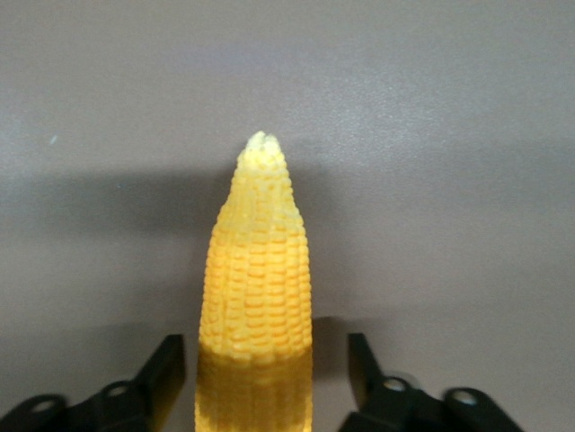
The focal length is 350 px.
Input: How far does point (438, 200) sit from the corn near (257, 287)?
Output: About 9.1 cm.
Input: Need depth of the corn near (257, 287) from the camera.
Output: 12.5 cm or so.
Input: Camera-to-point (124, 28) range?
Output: 14.1 cm, roughly.
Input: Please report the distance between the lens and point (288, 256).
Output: Maybe 13.1 cm.
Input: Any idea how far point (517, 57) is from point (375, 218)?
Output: It comes to 9.1 cm.
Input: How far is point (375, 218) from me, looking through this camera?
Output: 15.7 cm, roughly.
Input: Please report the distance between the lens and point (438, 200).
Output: About 15.6 cm.
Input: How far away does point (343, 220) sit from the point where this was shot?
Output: 15.6 cm.
